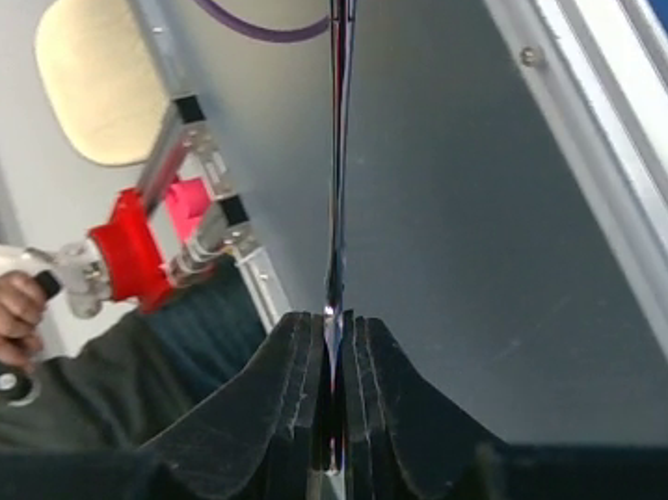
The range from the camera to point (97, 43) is 131.3 cm.
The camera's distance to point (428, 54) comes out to 45.2 cm.
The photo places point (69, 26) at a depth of 130.6 cm.
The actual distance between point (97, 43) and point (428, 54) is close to 102.1 cm.
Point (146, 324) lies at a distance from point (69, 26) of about 59.3 cm.
